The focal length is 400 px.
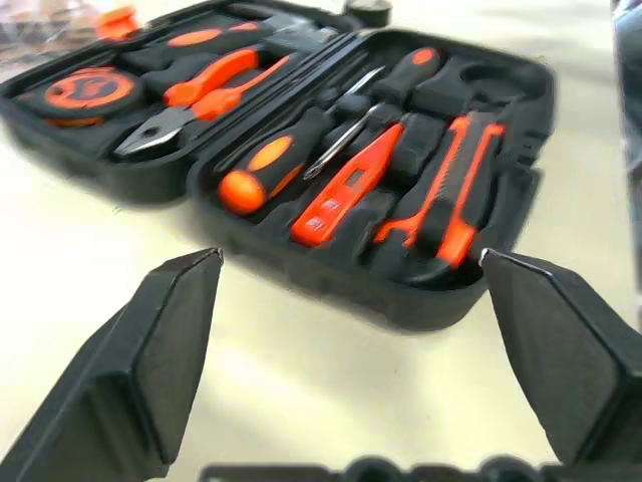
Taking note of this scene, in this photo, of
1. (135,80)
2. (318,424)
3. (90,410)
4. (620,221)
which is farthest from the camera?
(135,80)

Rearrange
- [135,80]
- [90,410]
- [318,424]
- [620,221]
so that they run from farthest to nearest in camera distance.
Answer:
[135,80] → [620,221] → [318,424] → [90,410]

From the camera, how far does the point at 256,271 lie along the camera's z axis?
17.9 cm

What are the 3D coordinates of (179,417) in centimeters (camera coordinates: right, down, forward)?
(-2.7, 3.3, 7.3)

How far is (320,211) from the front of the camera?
0.176 meters

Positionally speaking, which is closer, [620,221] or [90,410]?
[90,410]

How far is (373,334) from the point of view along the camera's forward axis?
0.157 m

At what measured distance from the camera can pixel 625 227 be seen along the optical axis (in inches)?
7.70

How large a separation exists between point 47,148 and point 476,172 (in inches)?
8.84

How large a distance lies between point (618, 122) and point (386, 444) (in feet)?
0.904

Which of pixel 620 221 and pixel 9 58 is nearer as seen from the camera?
pixel 620 221

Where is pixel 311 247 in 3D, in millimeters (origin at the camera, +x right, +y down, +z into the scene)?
(-4, 3, 166)

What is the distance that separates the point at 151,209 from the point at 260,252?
0.079 metres

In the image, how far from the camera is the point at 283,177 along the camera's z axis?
0.643 feet

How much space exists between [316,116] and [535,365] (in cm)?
18.4

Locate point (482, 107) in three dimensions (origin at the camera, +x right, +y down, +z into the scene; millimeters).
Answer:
(105, -87, 256)

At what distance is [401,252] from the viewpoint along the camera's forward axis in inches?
6.40

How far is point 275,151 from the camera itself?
0.199 meters

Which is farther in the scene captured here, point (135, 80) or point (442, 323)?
point (135, 80)

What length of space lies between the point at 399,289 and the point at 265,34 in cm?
25.9

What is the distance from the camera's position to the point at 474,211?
0.583ft

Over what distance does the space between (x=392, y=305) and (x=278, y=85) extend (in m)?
0.161

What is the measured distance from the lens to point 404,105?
259 mm
